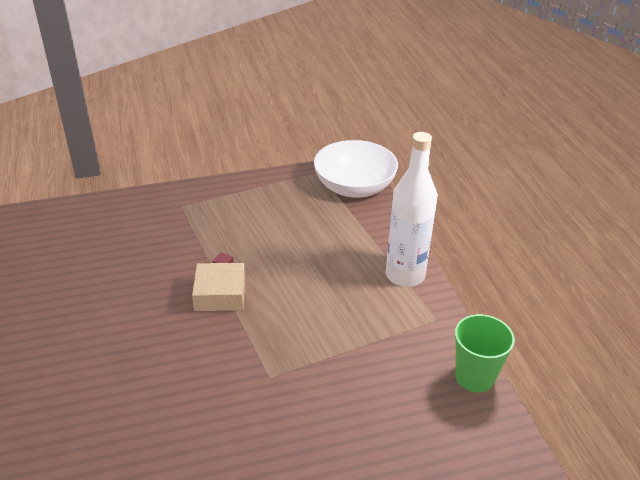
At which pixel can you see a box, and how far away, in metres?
(219, 287), 1.278 metres

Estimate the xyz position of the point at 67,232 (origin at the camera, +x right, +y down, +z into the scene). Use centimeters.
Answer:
(-50.8, -1.5, 145.3)

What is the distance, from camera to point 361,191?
149.8 centimetres

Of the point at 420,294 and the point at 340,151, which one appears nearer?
the point at 420,294

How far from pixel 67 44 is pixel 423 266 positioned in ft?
6.033

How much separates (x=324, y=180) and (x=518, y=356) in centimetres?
107.3

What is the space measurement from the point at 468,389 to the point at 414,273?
0.252m

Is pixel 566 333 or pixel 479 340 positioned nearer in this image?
pixel 479 340

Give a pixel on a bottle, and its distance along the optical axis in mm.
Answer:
(412,218), 1244 mm

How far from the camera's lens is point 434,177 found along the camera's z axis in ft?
9.839

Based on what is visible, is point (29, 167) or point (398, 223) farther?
point (29, 167)

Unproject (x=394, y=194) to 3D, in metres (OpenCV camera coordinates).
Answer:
(0.129, -0.079, 1.251)

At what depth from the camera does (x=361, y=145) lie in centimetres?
162.6

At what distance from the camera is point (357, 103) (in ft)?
11.379

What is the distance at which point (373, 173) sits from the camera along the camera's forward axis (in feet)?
5.296

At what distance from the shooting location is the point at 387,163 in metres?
1.598

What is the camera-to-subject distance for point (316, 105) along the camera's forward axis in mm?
3447

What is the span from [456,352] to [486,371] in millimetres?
54

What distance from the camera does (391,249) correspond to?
131.5cm
